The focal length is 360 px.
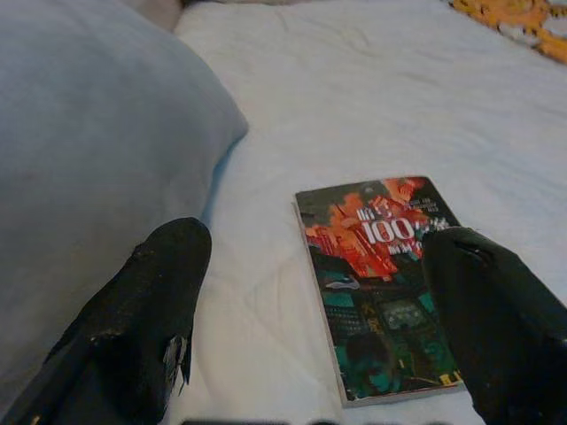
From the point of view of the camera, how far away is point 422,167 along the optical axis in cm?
40.2

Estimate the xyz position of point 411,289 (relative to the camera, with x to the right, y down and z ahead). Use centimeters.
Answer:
(9.8, 5.9, 28.2)

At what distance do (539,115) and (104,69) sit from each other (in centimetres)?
54.2

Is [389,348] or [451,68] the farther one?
[451,68]

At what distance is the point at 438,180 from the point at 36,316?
36.6 cm

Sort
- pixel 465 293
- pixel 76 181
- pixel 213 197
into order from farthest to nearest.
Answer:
pixel 213 197, pixel 76 181, pixel 465 293

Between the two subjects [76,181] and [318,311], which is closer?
[76,181]

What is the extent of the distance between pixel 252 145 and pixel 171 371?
0.365 m

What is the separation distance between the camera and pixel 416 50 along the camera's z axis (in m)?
0.668

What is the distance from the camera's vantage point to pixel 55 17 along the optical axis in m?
0.218

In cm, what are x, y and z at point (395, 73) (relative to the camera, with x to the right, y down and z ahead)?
(18.0, -23.3, 59.3)

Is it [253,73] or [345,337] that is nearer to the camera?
[345,337]

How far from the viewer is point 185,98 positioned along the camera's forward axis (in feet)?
0.905

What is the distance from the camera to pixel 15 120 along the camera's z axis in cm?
15.7

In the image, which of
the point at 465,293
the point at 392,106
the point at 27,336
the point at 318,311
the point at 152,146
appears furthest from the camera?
the point at 392,106

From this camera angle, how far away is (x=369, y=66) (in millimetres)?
609

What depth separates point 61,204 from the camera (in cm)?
15.4

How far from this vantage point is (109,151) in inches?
7.37

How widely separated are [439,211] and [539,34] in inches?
24.63

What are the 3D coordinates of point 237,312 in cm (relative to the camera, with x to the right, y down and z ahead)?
(-3.5, 7.1, 26.0)

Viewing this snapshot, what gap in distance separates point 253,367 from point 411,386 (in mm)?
101

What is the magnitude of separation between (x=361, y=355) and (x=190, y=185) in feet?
0.545

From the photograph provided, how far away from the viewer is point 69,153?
0.168 m
